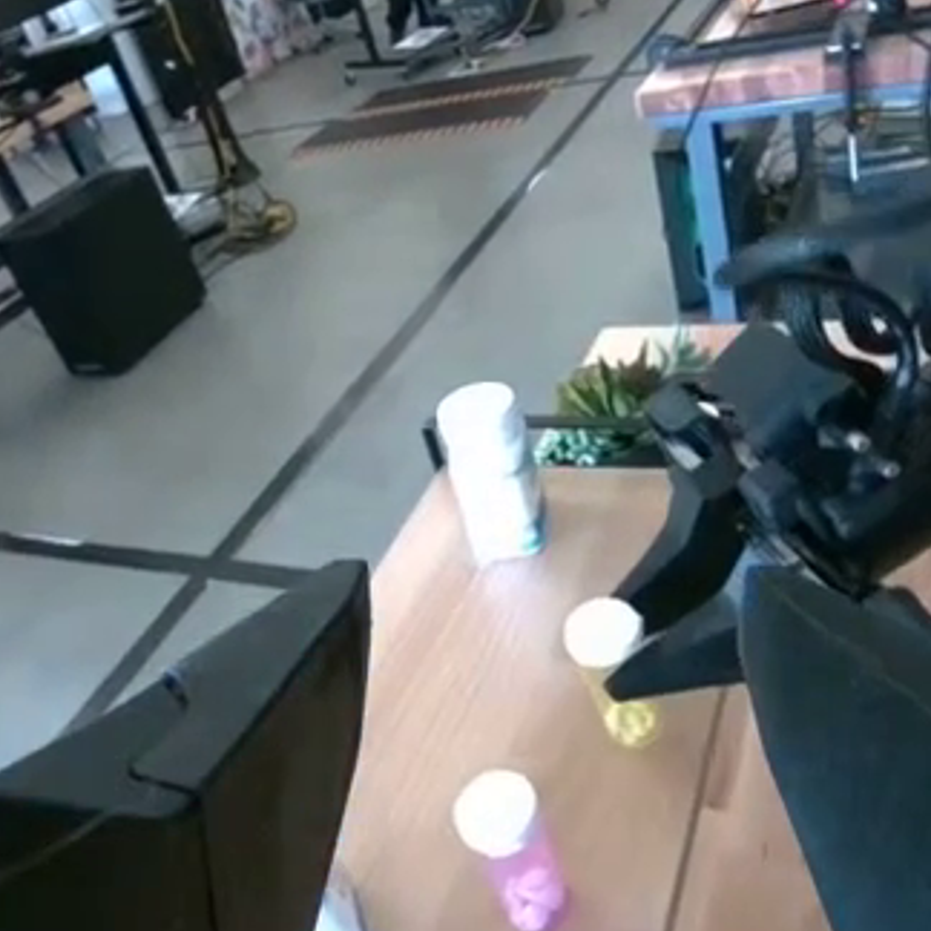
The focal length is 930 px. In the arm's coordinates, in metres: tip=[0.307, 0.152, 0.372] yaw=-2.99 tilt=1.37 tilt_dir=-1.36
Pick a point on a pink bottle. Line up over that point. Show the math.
Pink bottle: at (512, 843)
Where the gripper would land: below the picture
Gap right in the picture ≈ -0.054 m
Gap up in the picture ≈ 0.099 m
Picture right, in the arm's axes = (cos(yaw), sin(yaw)) = (cos(-2.99), sin(-2.99)) = (-0.989, -0.151)
Picture up, in the arm's axes = (-sin(yaw), cos(yaw)) = (0.151, -0.989)
Move = gap right × picture right + gap up × picture up = -0.054 × (-0.989, -0.151) + 0.099 × (0.151, -0.989) = (0.068, -0.090) m
New position = tip + move = (0.307, 0.152) + (0.068, -0.090) = (0.375, 0.062) m
Distance to move = √(0.068² + (-0.090)²) = 0.113 m
Already lined up (within 0.02 m)? 0.113 ≥ 0.02, so no
